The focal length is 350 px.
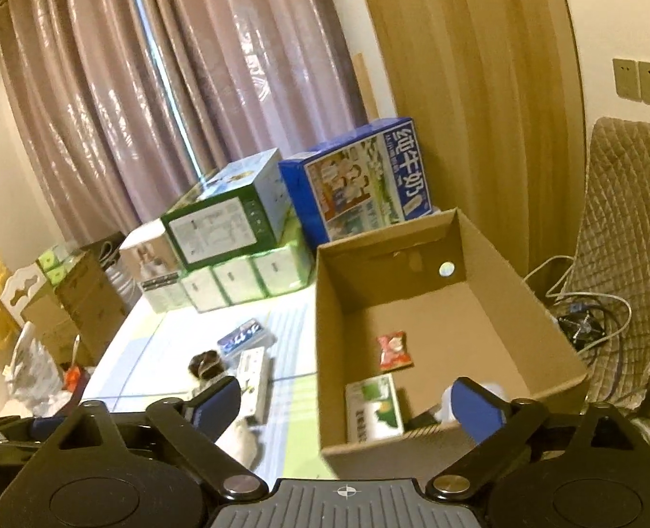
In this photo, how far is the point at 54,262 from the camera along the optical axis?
1.325m

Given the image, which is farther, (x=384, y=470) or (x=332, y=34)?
(x=332, y=34)

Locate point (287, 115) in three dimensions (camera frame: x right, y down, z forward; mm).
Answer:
(-172, -663, 1500)

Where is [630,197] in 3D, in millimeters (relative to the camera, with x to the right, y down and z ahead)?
(640, -162, 545)

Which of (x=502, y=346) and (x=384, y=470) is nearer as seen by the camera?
(x=384, y=470)

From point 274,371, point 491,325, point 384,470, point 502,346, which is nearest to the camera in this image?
point 384,470

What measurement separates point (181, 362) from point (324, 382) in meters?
0.397

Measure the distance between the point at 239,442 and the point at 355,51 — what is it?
1217 millimetres

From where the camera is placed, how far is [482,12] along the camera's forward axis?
1.975 feet

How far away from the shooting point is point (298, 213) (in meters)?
0.696

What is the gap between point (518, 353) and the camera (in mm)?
367

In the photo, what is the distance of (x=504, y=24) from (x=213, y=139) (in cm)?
130.5

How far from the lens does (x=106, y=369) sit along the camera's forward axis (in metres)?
0.659

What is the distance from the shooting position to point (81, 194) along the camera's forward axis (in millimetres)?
1691

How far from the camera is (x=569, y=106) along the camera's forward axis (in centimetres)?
69.5

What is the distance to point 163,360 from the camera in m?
0.628

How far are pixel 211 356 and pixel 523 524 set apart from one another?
1.819ft

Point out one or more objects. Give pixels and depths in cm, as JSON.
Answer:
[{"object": "red sachet", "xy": [395, 350], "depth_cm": 46.1}, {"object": "green-and-white carton", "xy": [374, 409], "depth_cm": 35.8}]
